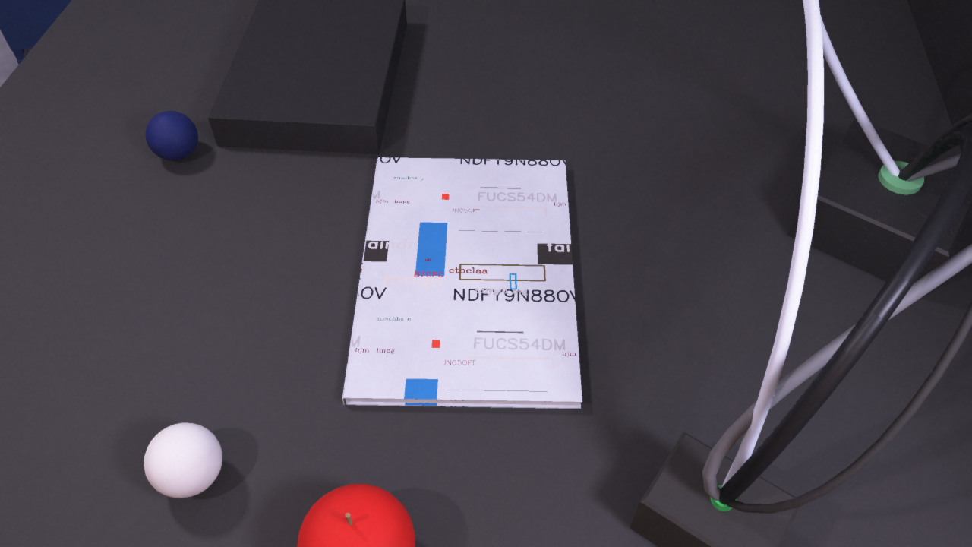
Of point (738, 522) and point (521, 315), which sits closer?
point (738, 522)

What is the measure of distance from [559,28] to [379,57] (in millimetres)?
191

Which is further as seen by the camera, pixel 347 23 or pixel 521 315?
pixel 347 23

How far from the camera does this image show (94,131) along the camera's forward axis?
0.68 meters

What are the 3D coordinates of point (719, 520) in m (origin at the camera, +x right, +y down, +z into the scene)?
(0.124, 0.132, 0.425)

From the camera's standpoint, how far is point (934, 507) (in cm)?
47.4

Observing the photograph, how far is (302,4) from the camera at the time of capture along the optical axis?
74.5 centimetres

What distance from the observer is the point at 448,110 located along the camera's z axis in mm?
699

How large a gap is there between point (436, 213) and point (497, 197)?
0.164ft

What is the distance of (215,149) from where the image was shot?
0.67 metres

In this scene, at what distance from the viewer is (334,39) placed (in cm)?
71.0

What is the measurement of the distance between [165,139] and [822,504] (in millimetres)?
534

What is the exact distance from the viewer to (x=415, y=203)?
61.5 centimetres

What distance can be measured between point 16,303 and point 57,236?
0.06 meters

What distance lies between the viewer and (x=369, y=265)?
0.58m

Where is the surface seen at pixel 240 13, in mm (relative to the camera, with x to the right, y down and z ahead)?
(-243, -257, 789)

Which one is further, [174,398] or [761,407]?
[174,398]
